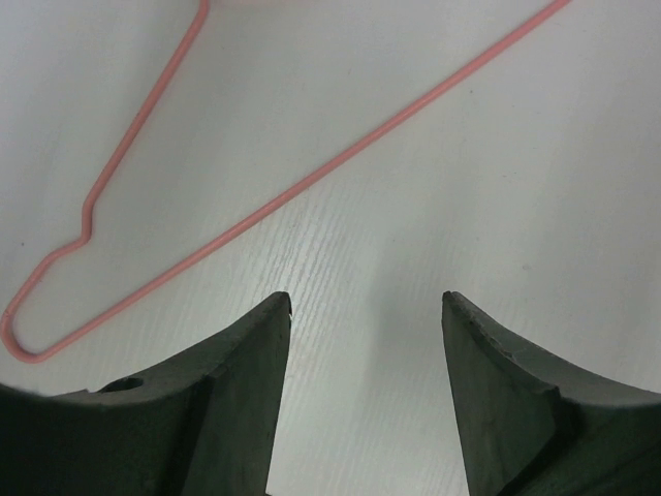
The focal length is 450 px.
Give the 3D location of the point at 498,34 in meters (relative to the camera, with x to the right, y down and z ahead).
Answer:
(0.084, -0.107, 0.216)

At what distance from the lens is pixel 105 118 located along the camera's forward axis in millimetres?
256

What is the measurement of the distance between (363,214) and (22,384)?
8.28 inches

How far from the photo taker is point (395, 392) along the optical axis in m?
0.219

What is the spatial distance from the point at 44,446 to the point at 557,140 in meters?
0.226

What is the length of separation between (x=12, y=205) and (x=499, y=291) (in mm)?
269

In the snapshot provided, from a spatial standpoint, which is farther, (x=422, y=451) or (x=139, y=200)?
(x=139, y=200)

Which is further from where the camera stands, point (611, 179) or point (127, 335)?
point (127, 335)

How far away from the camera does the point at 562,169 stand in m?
0.207

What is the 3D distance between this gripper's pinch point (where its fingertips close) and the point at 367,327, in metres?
0.078

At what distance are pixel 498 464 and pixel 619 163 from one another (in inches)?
7.07

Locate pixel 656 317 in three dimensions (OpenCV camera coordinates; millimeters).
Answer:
(154, 33, 196)

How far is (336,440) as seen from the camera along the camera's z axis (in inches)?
8.81

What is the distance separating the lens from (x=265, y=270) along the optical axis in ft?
0.769

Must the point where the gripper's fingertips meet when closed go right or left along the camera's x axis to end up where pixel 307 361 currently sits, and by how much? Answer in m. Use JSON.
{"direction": "left", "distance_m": 0.023}

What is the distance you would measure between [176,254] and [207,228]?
0.022 m

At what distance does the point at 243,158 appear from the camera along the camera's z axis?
0.785ft

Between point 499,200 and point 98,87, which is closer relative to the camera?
point 499,200

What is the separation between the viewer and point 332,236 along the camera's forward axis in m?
0.228

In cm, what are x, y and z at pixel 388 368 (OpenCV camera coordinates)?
(2.9, 6.0, 22.0)

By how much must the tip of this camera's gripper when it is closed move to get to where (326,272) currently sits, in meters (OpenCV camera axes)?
(-0.013, -0.005, 0.079)

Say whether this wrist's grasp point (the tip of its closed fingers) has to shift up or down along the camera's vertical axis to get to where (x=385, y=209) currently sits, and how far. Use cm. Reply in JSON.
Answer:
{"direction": "up", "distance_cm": 3.7}

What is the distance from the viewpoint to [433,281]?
21.7 cm

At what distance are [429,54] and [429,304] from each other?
0.126 meters

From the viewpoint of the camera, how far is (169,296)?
244 millimetres
